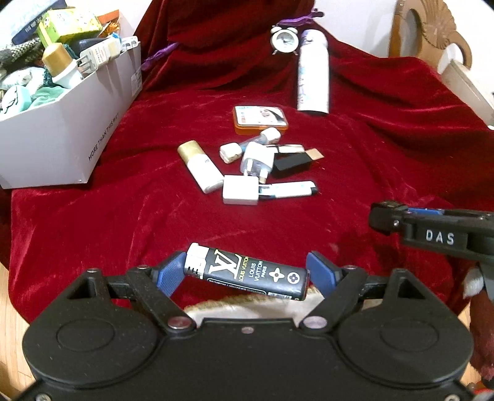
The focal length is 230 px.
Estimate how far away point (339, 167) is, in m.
0.334
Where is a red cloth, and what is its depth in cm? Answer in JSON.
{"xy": [123, 197], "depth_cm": 25.0}
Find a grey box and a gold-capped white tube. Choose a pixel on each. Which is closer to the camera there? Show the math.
Grey box: pixel (61, 129), depth ~ 17.7 cm
Gold-capped white tube: pixel (200, 166), depth ~ 28.2 cm
Comparison: 17.7 < 28.2
Closer to the camera: grey box
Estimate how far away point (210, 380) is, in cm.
3.9
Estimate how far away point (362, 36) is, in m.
0.405
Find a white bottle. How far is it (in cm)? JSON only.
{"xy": [312, 80], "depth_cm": 39.7}
